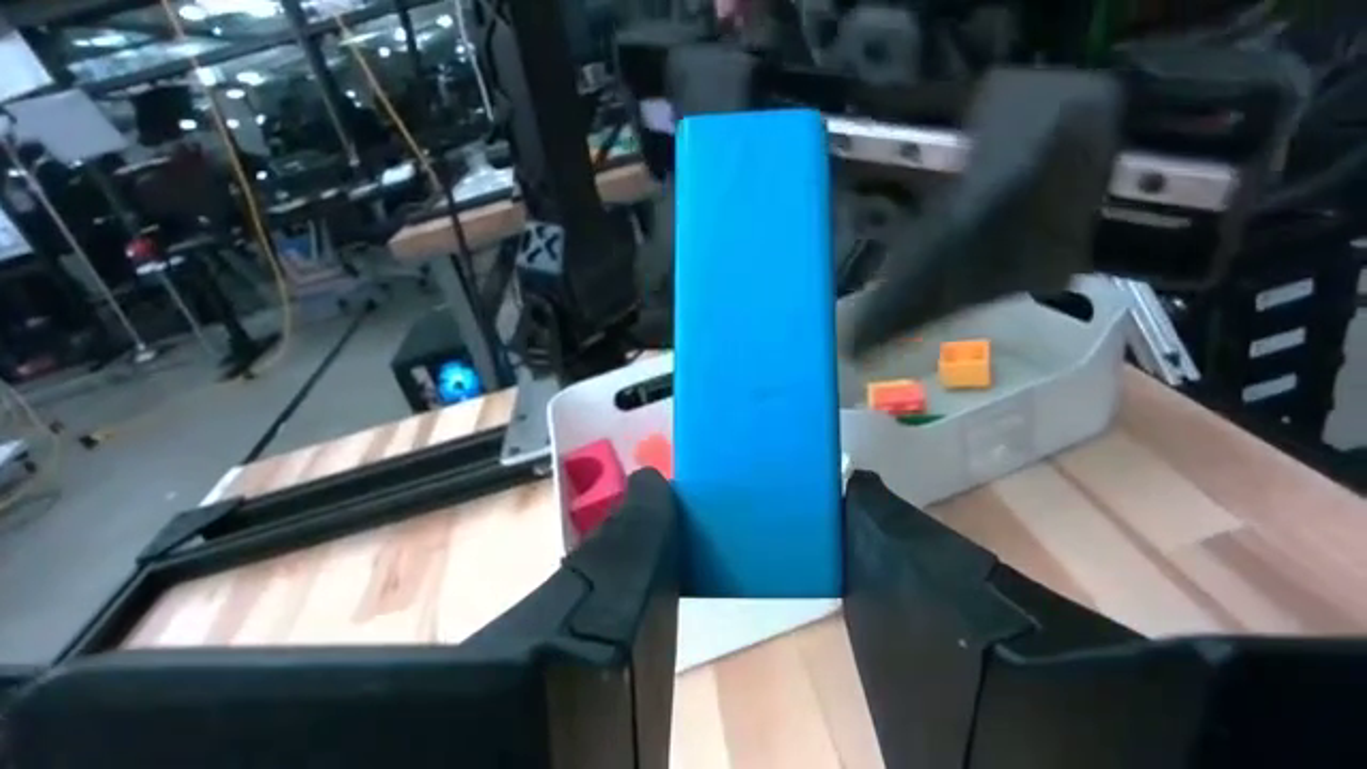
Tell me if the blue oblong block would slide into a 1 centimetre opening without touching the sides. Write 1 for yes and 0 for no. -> 0
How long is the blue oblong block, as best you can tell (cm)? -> 8
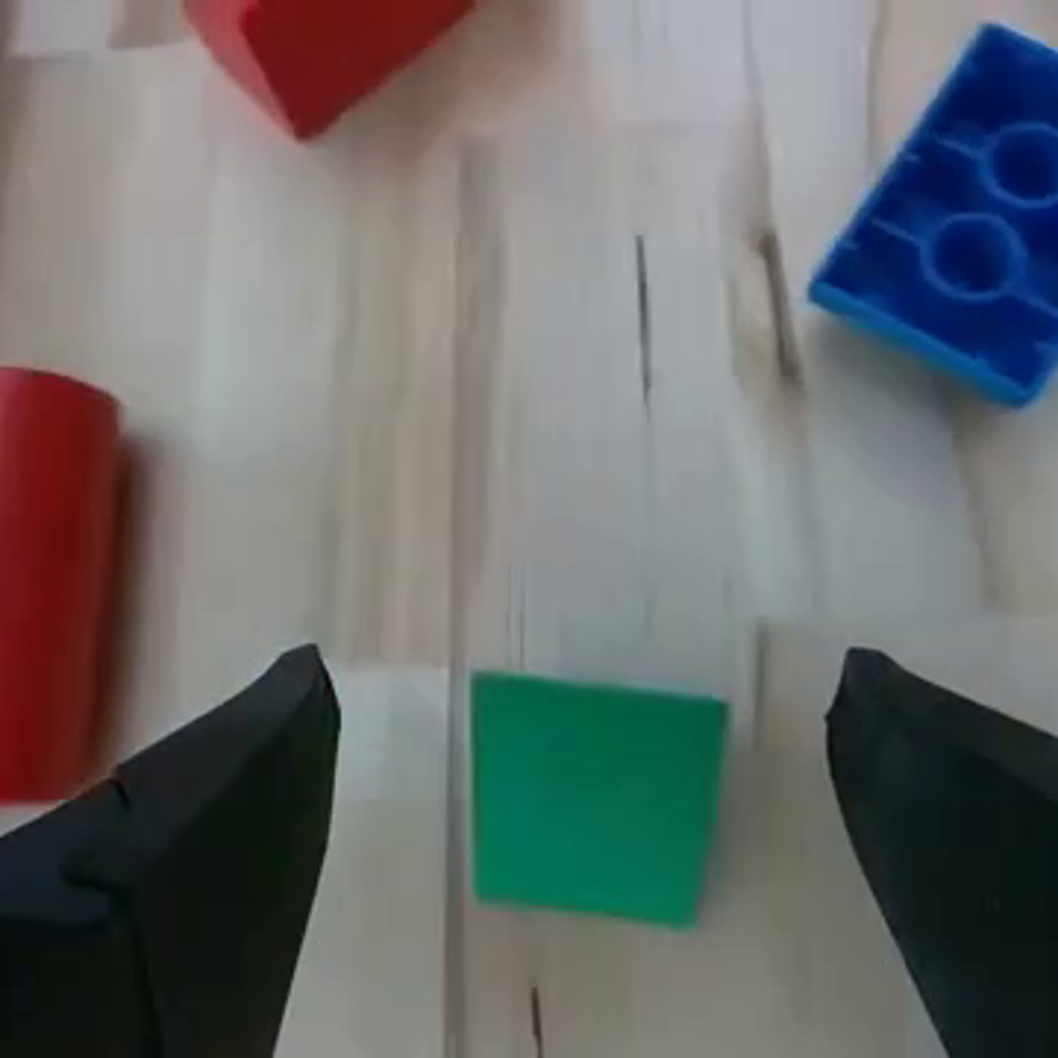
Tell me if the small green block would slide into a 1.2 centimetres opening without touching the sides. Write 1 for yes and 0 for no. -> 0
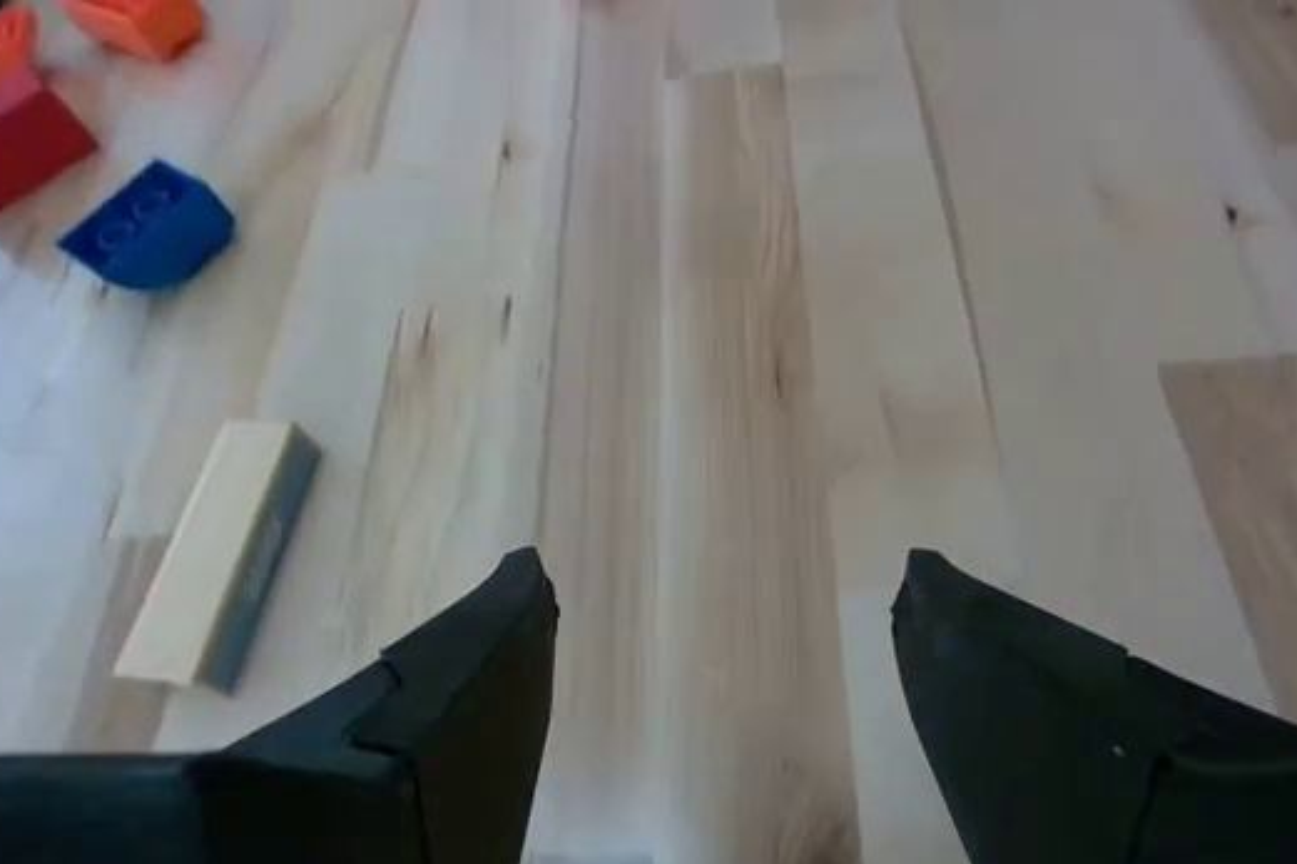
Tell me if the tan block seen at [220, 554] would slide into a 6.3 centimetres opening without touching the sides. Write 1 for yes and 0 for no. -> 1
